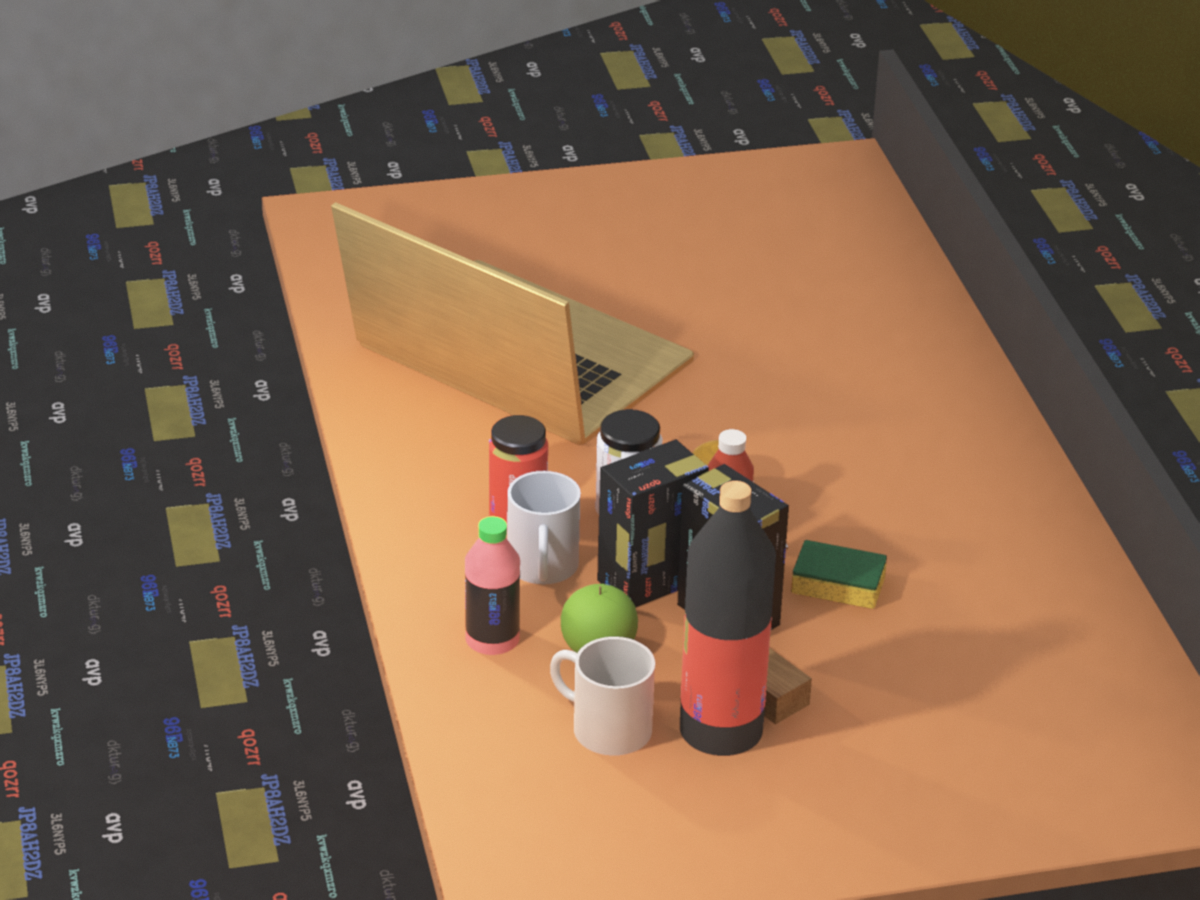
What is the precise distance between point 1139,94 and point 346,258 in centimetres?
273.1

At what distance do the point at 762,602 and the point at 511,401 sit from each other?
2.186 ft

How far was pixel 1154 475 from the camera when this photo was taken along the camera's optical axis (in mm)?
3203

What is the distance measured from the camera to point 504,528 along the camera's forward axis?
3062mm

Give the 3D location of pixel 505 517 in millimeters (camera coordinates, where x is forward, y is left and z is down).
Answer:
(3298, 107, 77)

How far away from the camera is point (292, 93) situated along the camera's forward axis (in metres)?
5.810

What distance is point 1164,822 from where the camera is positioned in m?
2.942

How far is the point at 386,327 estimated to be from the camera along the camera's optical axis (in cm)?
354.6

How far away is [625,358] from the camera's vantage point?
357.9cm

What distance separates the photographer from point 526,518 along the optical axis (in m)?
3.185

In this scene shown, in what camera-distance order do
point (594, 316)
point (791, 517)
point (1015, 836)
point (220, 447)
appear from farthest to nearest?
point (220, 447), point (594, 316), point (791, 517), point (1015, 836)

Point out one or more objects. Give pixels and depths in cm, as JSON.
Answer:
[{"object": "mug", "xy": [545, 526], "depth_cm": 318.0}]

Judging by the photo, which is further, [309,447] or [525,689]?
[309,447]

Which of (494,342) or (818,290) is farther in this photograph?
(818,290)

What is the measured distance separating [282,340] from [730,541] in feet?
7.930

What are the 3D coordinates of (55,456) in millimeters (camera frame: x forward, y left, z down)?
(4868, 913, 11)

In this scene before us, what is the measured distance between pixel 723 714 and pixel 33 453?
7.214ft

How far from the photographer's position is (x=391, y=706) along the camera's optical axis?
307.6 cm
